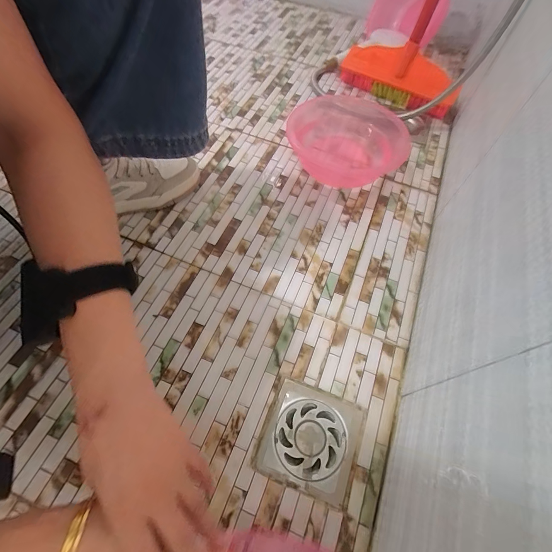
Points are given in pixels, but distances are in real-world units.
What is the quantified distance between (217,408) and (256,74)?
2.357 ft

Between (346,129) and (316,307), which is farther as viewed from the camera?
(346,129)

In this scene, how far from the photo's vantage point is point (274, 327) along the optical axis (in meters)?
0.398

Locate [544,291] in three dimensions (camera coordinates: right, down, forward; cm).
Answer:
(17.6, 1.0, 19.8)

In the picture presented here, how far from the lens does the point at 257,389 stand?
0.359m

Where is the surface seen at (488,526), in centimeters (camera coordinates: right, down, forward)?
(12.0, 14.1, 17.1)

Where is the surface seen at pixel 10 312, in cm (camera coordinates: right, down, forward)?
(-34.2, 4.7, 38.9)

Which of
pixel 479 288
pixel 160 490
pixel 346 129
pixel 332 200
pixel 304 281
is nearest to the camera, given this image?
pixel 160 490

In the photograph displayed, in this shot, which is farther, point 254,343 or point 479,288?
point 254,343

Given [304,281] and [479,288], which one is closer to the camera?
[479,288]

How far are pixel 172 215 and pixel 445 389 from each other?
16.73 inches

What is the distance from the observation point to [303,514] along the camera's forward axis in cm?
30.3

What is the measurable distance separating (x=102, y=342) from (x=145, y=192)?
0.299 m

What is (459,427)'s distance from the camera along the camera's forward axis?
0.756 ft

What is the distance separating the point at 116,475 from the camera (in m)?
0.208

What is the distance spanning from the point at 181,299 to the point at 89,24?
0.945ft

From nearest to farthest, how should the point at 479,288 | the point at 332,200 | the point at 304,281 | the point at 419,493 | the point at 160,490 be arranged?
the point at 160,490 → the point at 419,493 → the point at 479,288 → the point at 304,281 → the point at 332,200

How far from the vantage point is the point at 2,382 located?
0.348 metres

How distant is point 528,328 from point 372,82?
2.144 feet

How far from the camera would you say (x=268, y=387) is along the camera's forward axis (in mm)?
361

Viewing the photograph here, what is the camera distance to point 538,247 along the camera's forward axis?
0.218 m

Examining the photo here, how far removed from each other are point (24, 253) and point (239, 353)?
1.113 ft

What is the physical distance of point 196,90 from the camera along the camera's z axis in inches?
12.48
